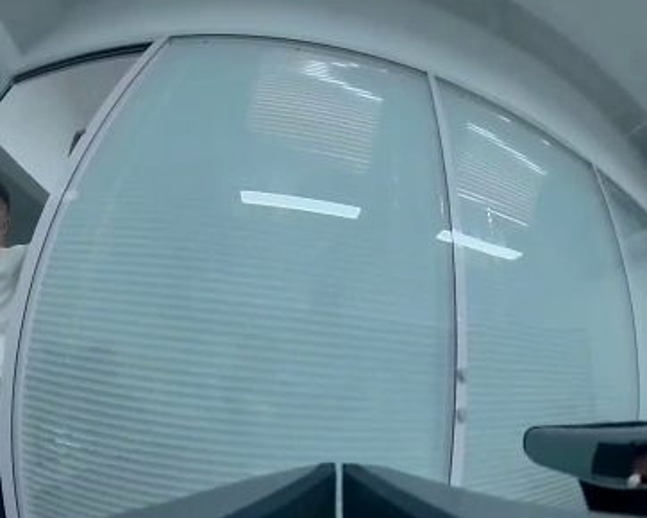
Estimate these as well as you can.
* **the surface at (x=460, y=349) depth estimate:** 556 millimetres
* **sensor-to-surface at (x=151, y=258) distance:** 525 millimetres
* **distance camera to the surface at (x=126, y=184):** 580 millimetres
